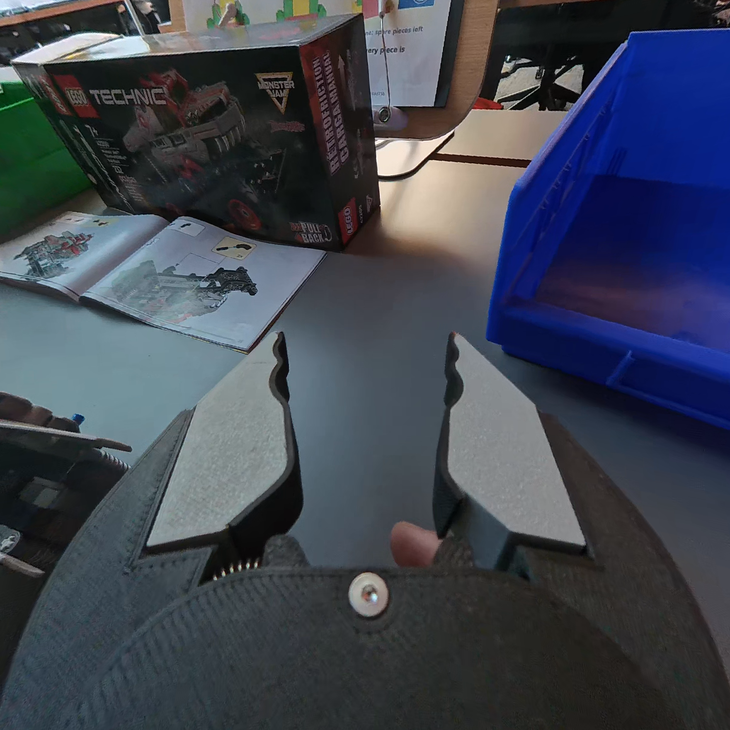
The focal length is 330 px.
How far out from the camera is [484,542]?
0.066 m

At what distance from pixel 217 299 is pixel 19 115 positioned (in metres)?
0.379

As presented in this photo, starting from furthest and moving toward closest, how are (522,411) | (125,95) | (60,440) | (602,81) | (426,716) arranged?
(125,95), (602,81), (60,440), (522,411), (426,716)

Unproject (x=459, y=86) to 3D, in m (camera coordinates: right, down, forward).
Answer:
(0.081, -0.238, 0.286)

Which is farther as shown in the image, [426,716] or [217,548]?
[217,548]

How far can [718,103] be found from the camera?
10.31 inches

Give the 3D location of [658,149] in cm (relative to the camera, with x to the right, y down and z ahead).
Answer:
(26.3, -19.3, 29.7)

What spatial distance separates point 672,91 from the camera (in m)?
0.271

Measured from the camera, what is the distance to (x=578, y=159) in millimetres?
225

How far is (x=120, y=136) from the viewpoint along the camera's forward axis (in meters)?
0.309

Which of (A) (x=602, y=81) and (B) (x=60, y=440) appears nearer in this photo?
(B) (x=60, y=440)

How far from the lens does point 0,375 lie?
261 mm

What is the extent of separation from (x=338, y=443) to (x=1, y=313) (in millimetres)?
356

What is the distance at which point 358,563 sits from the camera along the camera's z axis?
0.152 meters

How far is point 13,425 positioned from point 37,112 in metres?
0.510

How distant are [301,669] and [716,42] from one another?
1.423ft

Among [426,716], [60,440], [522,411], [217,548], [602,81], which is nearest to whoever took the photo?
[426,716]

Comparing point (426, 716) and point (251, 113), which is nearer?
point (426, 716)

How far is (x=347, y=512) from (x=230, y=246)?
279 mm

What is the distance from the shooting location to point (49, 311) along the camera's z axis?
306mm

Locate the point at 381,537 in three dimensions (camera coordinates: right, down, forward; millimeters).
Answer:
(8, 82, 158)

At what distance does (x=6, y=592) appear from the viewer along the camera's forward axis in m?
0.162

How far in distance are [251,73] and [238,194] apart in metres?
0.099
